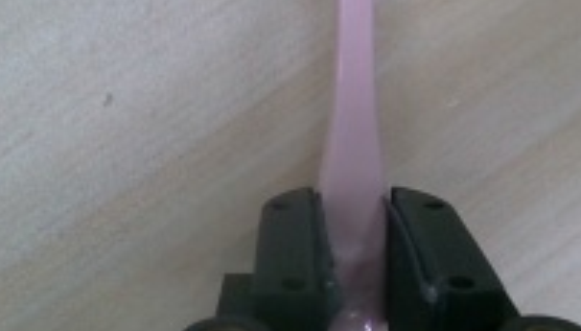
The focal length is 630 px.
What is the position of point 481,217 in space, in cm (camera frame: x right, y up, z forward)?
(4.0, -1.1, 12.8)

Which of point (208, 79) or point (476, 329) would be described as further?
point (208, 79)

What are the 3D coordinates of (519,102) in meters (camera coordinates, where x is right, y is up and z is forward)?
(0.047, 0.013, 0.128)

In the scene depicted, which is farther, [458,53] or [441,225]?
[458,53]

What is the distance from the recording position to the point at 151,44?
0.117 metres

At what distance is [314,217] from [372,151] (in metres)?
0.016

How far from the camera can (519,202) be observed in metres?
0.130

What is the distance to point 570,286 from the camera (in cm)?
13.3

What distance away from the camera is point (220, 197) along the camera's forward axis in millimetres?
121

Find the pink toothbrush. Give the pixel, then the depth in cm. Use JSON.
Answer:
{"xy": [355, 128], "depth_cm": 10.5}

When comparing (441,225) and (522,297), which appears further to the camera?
(522,297)

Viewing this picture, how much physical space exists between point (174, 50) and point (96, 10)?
15 mm

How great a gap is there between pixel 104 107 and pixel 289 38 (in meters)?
0.037

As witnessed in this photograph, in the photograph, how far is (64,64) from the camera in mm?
115

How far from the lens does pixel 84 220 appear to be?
11.8 centimetres

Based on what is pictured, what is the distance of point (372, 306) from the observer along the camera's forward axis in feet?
0.315

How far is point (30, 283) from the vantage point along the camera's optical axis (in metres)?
0.117
